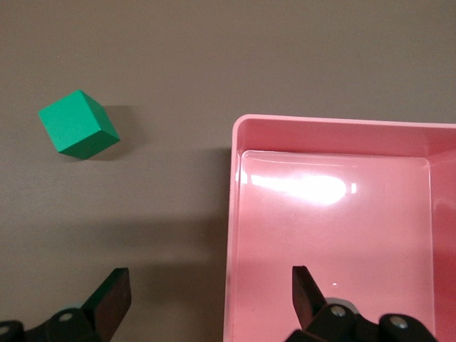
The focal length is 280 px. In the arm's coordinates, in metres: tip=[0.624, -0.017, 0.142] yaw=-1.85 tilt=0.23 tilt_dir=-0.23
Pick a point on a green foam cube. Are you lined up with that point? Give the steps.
Green foam cube: at (80, 128)
Where the gripper would land: (220, 240)
Error right in the picture ≈ -0.137 m
Error up in the picture ≈ 0.117 m
Picture right, in the arm's axes = (cos(yaw), sin(yaw)) = (cos(-1.85), sin(-1.85)) = (-0.276, -0.961)
Picture up, in the arm's axes = (-sin(yaw), cos(yaw)) = (0.961, -0.276)
Move = error right × picture right + error up × picture up = -0.137 × (-0.276, -0.961) + 0.117 × (0.961, -0.276) = (0.150, 0.099) m
Target = tip + move = (0.624, -0.017) + (0.150, 0.099) = (0.774, 0.082) m
Length of the move = √(0.150² + 0.099²) = 0.180 m
Lined up (within 0.02 m)? 0.180 ≥ 0.02, so no
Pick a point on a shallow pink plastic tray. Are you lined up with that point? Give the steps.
Shallow pink plastic tray: at (349, 199)
Where the gripper would land: (220, 240)
Error right in the picture ≈ 0.147 m
Error up in the picture ≈ 0.042 m
Picture right, in the arm's axes = (cos(yaw), sin(yaw)) = (cos(-1.85), sin(-1.85)) = (-0.276, -0.961)
Picture up, in the arm's axes = (-sin(yaw), cos(yaw)) = (0.961, -0.276)
Move = error right × picture right + error up × picture up = 0.147 × (-0.276, -0.961) + 0.042 × (0.961, -0.276) = (0.000, -0.153) m
Target = tip + move = (0.624, -0.017) + (0.000, -0.153) = (0.624, -0.170) m
Length of the move = √(0.000² + (-0.153)²) = 0.153 m
Lined up (within 0.02 m)? 0.153 ≥ 0.02, so no
